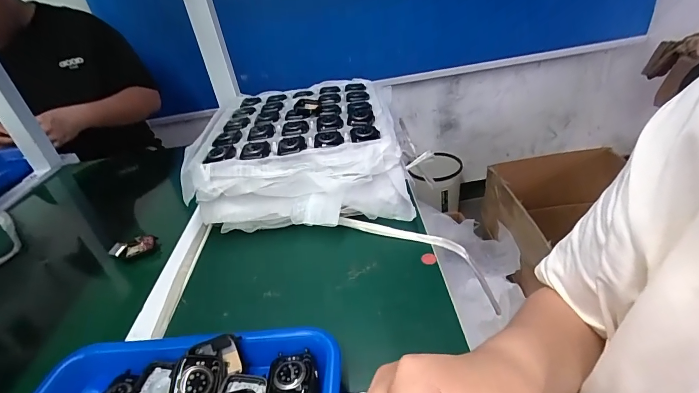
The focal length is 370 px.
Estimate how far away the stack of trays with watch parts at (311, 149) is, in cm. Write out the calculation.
Opposite edges: (181, 167), (401, 154)
Actual size ≈ 32.5 cm
Size in pixels = √((401 - 181)² + (167 - 154)²) = 220 px
Depth = focal length · actual size / size in pixels = 370 · 32.5 / 220 = 54.7 cm
